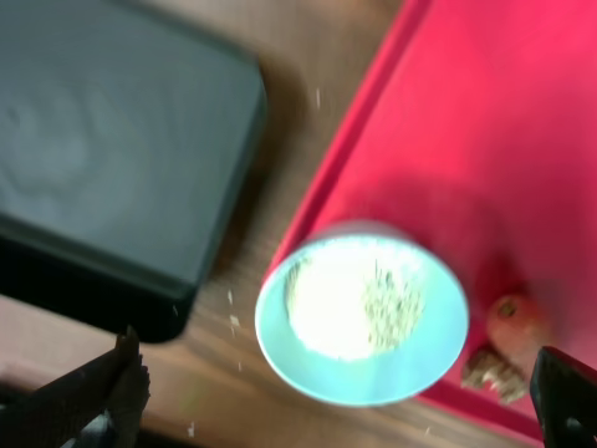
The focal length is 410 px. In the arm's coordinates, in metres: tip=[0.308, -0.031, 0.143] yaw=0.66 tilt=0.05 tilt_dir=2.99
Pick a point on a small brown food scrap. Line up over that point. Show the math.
Small brown food scrap: pixel (489, 368)
Going straight down, the gripper lands at: (347, 172)
Gap right in the image ≈ 0.100 m
Gap up in the image ≈ -0.129 m
Image right, in the arm's axes = (cos(yaw), sin(yaw)) = (cos(0.66), sin(0.66)) = (0.790, 0.613)
Image up, in the arm's axes = (-sin(yaw), cos(yaw)) = (-0.613, 0.790)
Move = gap right × image right + gap up × image up = 0.100 × (0.790, 0.613) + (-0.129) × (-0.613, 0.790) = (0.158, -0.041) m
Target = tip + move = (0.308, -0.031) + (0.158, -0.041) = (0.466, -0.072) m
Distance to move = √(0.158² + (-0.041)²) = 0.163 m
Lined up before moving (within 0.02 m)? 0.163 ≥ 0.02, so no
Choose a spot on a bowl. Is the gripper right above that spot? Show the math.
Bowl: pixel (378, 380)
Going straight down, the gripper lands at: (347, 172)
Gap right in the image ≈ 0.024 m
Gap up in the image ≈ -0.135 m
Image right, in the arm's axes = (cos(yaw), sin(yaw)) = (cos(0.66), sin(0.66)) = (0.790, 0.613)
Image up, in the arm's axes = (-sin(yaw), cos(yaw)) = (-0.613, 0.790)
Move = gap right × image right + gap up × image up = 0.024 × (0.790, 0.613) + (-0.135) × (-0.613, 0.790) = (0.102, -0.092) m
Target = tip + move = (0.308, -0.031) + (0.102, -0.092) = (0.410, -0.123) m
Distance to move = √(0.102² + (-0.092)²) = 0.137 m
Lined up (within 0.02 m)? 0.137 ≥ 0.02, so no
